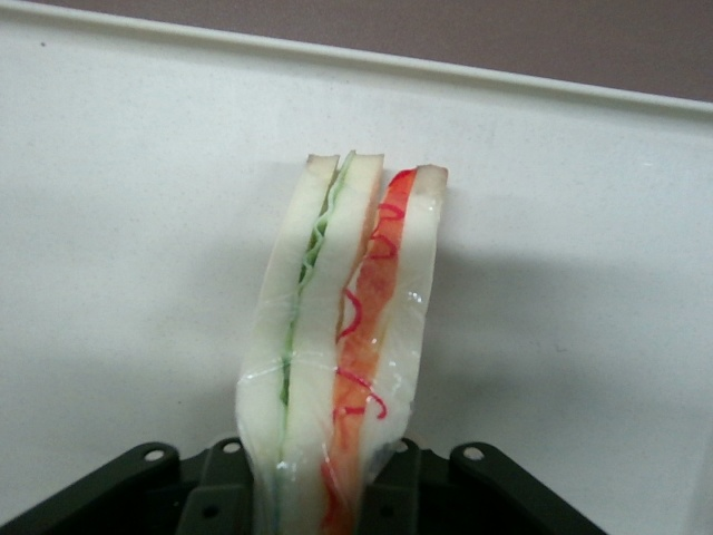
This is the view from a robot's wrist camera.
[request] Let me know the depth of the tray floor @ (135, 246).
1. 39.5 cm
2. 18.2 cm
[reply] 2. 18.2 cm
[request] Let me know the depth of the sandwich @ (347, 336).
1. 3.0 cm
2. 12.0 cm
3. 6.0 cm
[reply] 2. 12.0 cm
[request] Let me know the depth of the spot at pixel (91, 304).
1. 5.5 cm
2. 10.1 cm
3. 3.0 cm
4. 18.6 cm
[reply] 4. 18.6 cm
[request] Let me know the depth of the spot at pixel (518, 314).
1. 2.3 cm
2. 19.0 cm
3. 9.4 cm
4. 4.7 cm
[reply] 2. 19.0 cm
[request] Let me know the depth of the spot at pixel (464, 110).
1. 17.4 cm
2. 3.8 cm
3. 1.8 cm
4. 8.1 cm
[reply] 1. 17.4 cm
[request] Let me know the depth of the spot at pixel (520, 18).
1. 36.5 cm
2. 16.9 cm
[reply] 2. 16.9 cm
